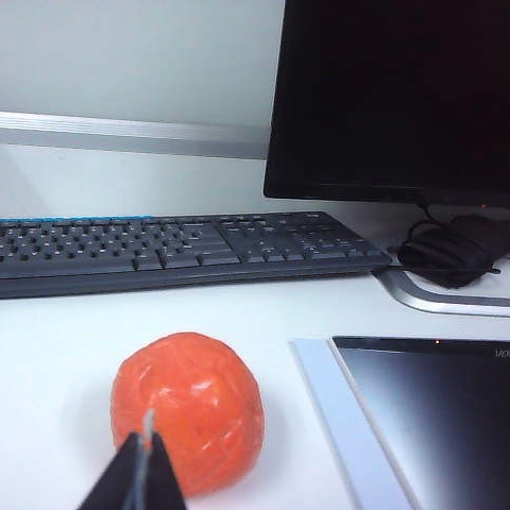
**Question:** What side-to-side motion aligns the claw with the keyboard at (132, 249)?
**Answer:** left 5.1 centimeters

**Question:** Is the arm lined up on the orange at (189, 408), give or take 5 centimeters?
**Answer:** no

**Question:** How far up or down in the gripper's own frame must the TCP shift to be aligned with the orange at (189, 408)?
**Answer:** down 8.2 centimeters

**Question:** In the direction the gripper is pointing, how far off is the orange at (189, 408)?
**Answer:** approx. 8.9 centimeters

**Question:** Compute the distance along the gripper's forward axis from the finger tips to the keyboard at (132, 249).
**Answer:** approx. 33.1 centimeters

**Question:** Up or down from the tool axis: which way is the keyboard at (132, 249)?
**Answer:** down

